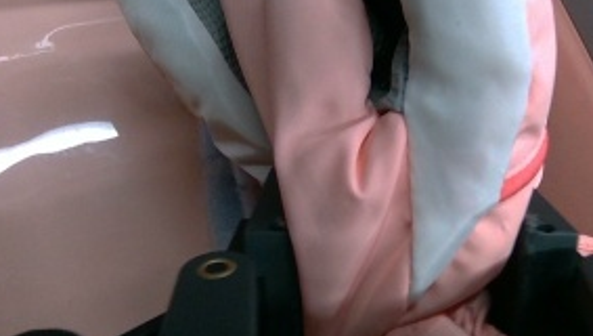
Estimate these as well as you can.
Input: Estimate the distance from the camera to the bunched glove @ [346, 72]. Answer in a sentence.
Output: It's 7.4cm away.
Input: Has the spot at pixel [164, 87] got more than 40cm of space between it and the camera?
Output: no
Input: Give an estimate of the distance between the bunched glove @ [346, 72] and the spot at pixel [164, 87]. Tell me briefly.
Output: Just about 11.2cm.
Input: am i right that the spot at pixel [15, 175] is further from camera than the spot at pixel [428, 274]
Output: yes
